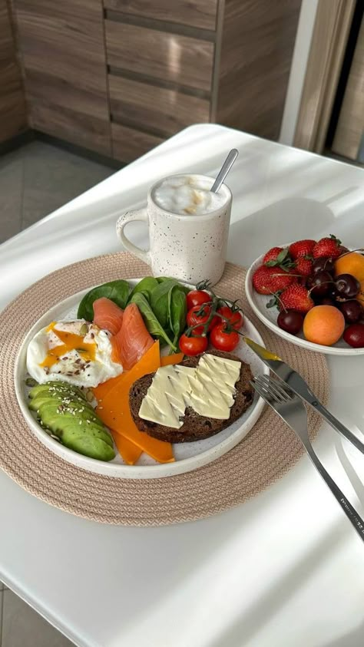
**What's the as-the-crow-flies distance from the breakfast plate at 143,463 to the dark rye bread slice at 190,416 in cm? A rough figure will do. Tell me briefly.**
Roughly 6 centimeters in a straight line.

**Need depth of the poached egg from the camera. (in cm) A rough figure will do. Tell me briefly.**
Roughly 80 centimeters.

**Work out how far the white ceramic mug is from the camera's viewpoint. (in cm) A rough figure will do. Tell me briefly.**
89 centimeters, roughly.

